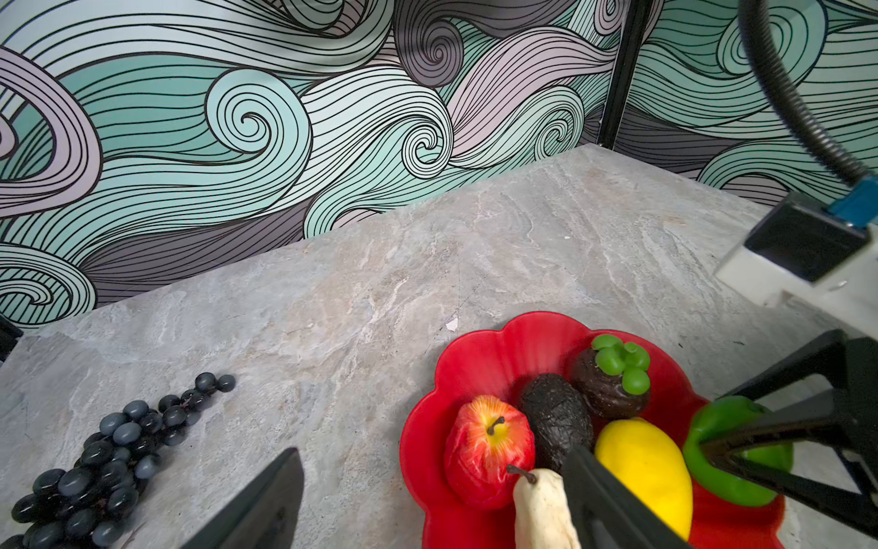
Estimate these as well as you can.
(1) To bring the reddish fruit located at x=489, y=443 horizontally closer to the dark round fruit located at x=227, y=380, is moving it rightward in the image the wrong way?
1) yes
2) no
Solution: 1)
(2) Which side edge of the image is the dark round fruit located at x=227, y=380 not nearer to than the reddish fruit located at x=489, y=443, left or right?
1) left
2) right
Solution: 2)
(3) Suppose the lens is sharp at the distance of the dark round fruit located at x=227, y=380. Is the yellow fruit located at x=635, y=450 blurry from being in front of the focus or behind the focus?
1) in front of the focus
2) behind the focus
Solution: 1)
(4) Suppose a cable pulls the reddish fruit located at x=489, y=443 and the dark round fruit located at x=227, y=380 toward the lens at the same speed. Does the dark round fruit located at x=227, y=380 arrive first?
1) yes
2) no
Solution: 2)
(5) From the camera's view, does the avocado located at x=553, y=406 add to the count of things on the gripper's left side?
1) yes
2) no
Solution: 2)
